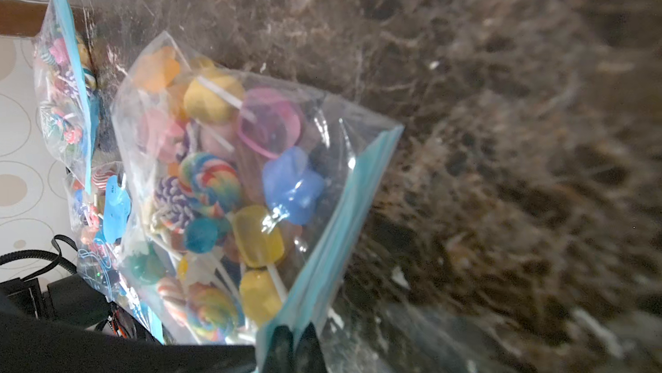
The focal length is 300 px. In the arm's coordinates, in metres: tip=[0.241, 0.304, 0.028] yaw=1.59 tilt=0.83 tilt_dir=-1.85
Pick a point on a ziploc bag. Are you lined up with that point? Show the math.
Ziploc bag: at (64, 79)
Spot straight below the gripper: (331, 312)
Gap right in the picture ≈ -0.298 m
Gap up in the picture ≈ 0.078 m
Picture right, in the arm's axes = (cos(yaw), sin(yaw)) = (cos(1.59), sin(1.59)) = (-0.019, 1.000)
Picture up, in the arm's axes = (-sin(yaw), cos(yaw)) = (-1.000, -0.019)
Move = gap right * picture right + gap up * picture up = -0.298 * (-0.019, 1.000) + 0.078 * (-1.000, -0.019) = (-0.072, -0.299) m
New position = tip + move = (0.241, 0.304) + (-0.072, -0.299) = (0.169, 0.005) m
Length of the move = sqrt((-0.072)^2 + (-0.299)^2) = 0.308 m
Lined up (within 0.02 m)? 0.308 >= 0.02, so no
